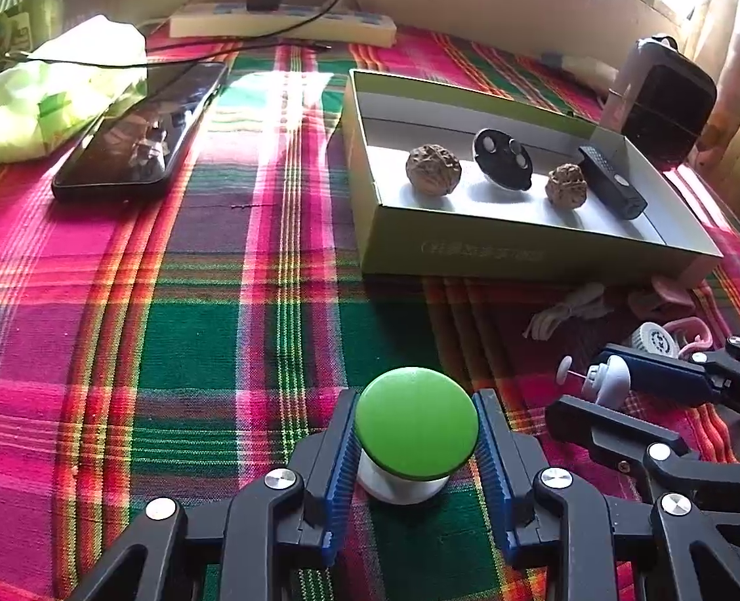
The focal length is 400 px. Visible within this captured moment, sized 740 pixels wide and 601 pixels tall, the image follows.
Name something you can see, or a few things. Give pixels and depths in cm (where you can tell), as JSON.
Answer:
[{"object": "tissue pack", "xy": [56, 89]}, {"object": "power strip", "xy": [284, 18], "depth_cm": 34.7}, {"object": "phone", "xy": [145, 132], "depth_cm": 20.7}]

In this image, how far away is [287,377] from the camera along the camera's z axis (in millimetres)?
137

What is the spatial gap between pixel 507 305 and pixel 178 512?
6.04 inches

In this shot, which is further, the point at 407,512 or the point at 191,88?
the point at 191,88

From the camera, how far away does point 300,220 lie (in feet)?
0.605

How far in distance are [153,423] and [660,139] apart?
460mm

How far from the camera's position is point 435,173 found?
196 millimetres

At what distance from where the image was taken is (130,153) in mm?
192

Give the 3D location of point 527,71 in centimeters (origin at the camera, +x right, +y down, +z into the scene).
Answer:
(21.3, -32.5, 47.1)

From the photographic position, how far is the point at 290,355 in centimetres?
14.2

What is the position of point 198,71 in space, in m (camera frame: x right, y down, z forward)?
(-0.135, -0.171, 0.251)

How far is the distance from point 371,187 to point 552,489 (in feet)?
0.393

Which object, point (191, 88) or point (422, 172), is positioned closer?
point (422, 172)

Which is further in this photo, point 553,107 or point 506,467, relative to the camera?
point 553,107

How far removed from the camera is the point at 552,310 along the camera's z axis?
0.547ft

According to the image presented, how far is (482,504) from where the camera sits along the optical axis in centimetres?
11.8

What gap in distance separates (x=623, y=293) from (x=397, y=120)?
186mm

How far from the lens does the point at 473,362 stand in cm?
15.3
